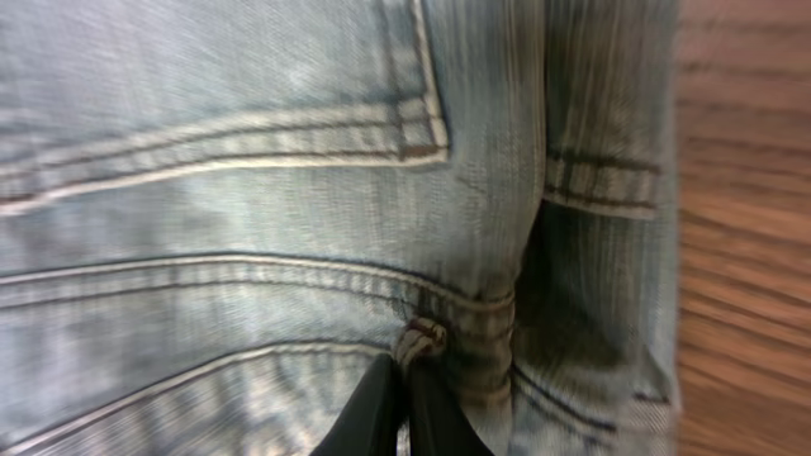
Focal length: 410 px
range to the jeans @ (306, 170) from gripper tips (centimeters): 7.0
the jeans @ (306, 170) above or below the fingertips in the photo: above
